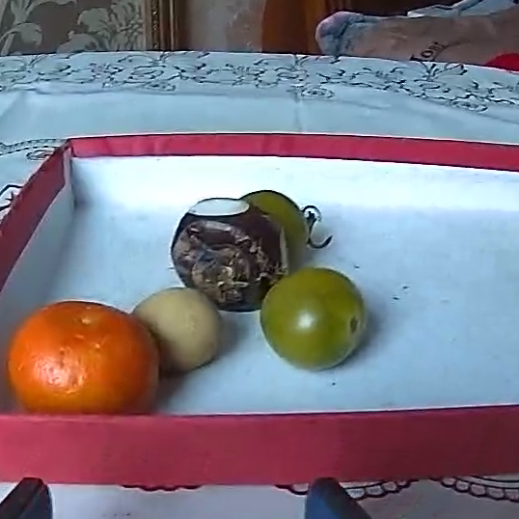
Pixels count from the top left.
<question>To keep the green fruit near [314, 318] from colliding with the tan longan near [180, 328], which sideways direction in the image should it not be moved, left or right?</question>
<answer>left</answer>
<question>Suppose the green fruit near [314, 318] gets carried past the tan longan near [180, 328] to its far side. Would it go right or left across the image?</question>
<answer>left</answer>
